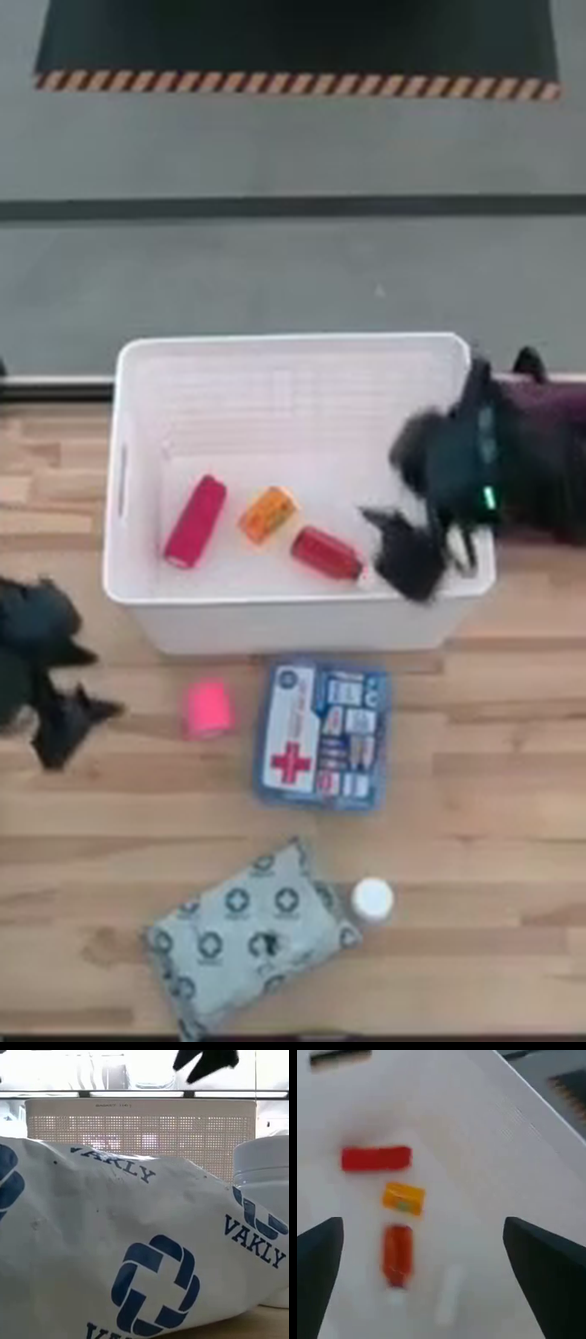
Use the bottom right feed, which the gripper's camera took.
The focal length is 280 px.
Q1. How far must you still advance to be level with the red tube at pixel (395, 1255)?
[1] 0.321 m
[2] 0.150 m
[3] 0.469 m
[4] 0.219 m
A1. [4] 0.219 m

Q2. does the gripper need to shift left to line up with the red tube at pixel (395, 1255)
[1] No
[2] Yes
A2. [2] Yes

